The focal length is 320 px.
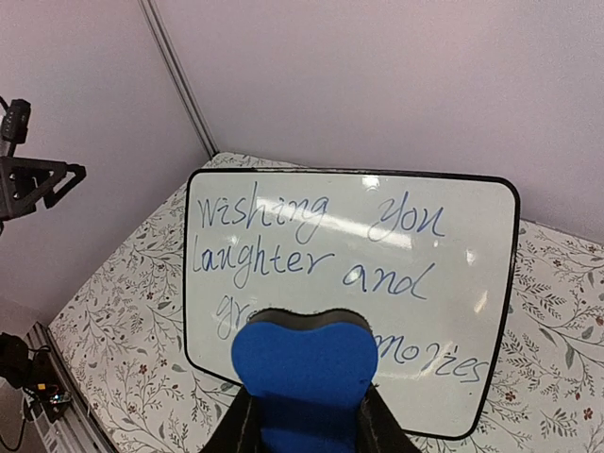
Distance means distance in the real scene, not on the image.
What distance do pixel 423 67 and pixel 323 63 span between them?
0.630 feet

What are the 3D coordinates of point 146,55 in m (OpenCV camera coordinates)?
(-0.418, -0.452, 0.705)

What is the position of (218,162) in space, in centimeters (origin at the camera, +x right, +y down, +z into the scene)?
(-24.9, -18.1, 90.6)

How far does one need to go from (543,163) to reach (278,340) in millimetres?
551

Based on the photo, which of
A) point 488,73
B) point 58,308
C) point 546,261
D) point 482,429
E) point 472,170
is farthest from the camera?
point 58,308

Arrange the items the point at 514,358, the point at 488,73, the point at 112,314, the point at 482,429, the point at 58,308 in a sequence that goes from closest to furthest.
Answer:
the point at 482,429 < the point at 514,358 < the point at 488,73 < the point at 112,314 < the point at 58,308

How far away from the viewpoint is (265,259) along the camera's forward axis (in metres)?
0.39

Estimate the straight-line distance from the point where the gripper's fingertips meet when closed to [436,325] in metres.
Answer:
0.25

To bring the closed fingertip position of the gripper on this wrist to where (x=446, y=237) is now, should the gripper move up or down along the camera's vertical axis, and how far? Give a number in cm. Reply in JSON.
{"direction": "up", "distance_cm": 4.0}

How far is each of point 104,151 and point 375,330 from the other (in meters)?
0.75

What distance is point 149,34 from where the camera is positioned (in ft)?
2.26

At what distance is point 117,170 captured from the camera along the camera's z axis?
2.439ft

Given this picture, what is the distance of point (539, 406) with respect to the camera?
295 millimetres

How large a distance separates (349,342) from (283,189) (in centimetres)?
30.6

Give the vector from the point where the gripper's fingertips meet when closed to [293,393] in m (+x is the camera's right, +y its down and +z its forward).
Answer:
(-0.004, -0.007, -0.014)

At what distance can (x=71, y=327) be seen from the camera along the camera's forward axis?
1.914 ft

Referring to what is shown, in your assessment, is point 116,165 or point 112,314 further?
point 116,165

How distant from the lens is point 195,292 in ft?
1.43

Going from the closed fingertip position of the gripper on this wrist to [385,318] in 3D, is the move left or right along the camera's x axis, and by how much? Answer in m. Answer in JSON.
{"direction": "right", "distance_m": 0.085}

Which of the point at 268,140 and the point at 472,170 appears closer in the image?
the point at 472,170

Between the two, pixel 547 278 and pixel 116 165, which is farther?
pixel 116 165

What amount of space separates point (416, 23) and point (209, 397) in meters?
0.65

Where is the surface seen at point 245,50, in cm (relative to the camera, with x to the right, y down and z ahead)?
(-12.6, -38.0, 62.3)

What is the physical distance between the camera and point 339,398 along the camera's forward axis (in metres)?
0.08

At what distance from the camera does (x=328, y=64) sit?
1.798 ft

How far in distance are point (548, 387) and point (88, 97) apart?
1.05 m

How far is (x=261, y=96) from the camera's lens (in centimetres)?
70.3
